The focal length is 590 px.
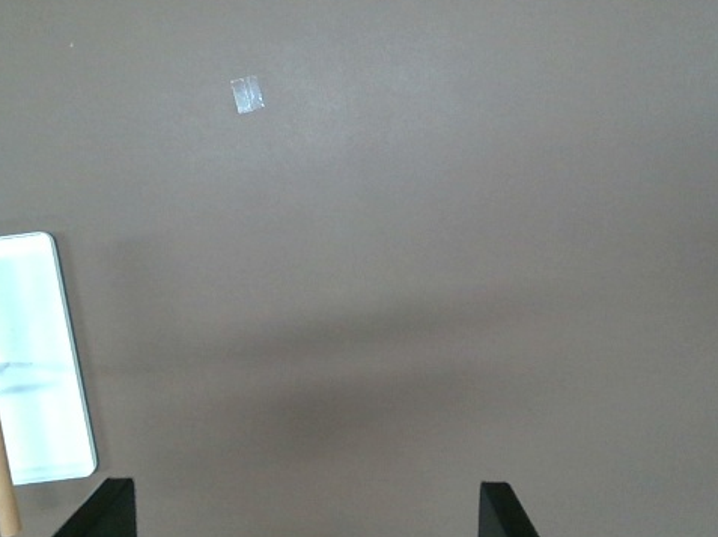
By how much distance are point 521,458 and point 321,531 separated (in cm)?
21.2

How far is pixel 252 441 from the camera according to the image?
56.5 cm

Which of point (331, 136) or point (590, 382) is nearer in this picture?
point (331, 136)

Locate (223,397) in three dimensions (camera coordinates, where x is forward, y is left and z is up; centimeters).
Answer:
(55.8, 13.1, -12.5)

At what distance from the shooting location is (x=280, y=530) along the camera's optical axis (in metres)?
0.577

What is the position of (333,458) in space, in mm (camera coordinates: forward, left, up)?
(569, 25, -186)

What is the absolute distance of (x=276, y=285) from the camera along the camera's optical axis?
0.547 metres

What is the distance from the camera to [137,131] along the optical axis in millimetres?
526

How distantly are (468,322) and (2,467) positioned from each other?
0.415 m

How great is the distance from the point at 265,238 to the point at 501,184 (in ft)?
0.736

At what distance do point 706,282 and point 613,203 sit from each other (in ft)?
0.395

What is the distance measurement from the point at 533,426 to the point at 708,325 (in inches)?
7.63

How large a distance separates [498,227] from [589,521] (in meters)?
0.312

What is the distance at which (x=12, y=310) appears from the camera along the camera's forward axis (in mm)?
537

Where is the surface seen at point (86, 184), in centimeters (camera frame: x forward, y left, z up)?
(53.0, 25.1, 7.7)

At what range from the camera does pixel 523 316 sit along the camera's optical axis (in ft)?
1.832

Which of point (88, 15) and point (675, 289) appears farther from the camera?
point (675, 289)

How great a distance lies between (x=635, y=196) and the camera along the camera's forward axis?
0.548 m

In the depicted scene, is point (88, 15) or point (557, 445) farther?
point (557, 445)

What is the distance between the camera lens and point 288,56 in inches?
20.55

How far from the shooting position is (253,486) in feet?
1.871
